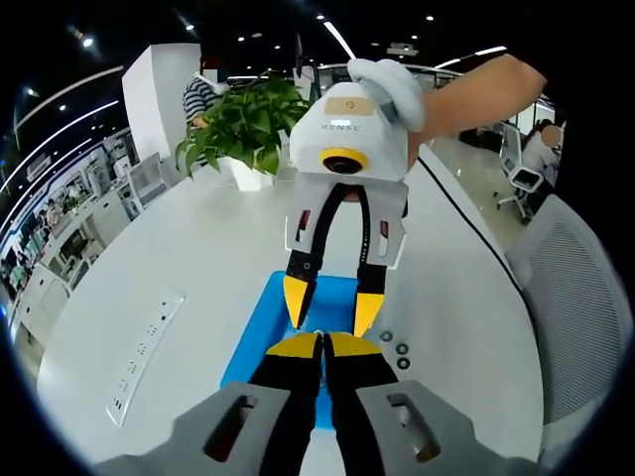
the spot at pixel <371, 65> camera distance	0.09 m.
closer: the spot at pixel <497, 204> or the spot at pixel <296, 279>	The spot at pixel <296, 279>.
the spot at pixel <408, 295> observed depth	0.27 m.
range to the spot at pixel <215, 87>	0.92 m.
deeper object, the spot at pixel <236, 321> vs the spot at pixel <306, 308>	The spot at pixel <236, 321>.
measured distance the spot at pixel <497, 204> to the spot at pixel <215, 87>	2.87 m.
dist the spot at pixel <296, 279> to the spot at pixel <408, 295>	0.18 m.
